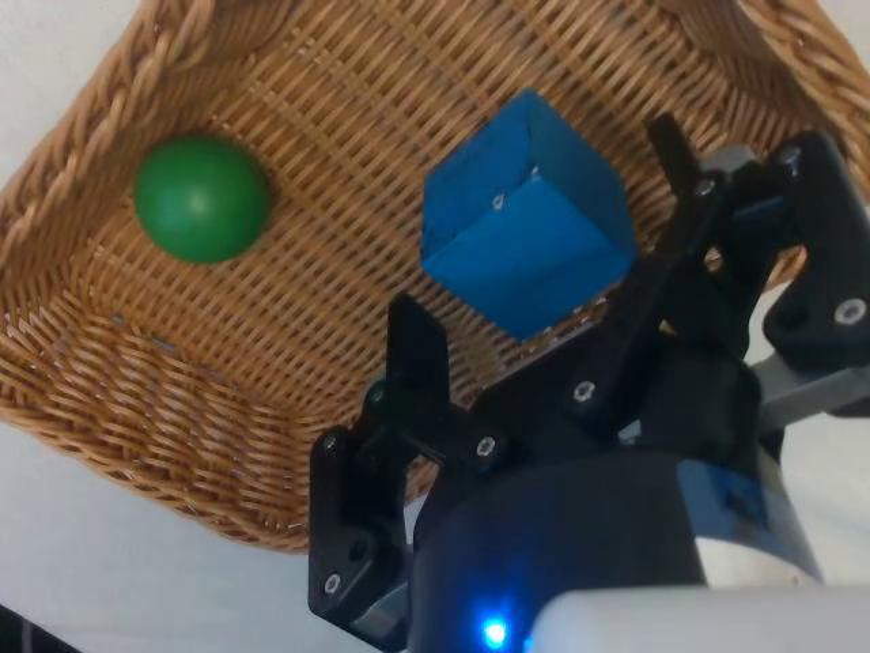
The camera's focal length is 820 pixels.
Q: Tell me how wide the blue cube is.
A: about 2.7 in
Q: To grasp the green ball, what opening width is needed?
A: about 1.7 in
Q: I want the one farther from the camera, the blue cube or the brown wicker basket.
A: the brown wicker basket
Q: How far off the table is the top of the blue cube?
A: about 2.8 in
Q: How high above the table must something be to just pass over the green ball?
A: about 2.0 in
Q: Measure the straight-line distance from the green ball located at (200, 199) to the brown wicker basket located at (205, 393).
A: about 4.9 in
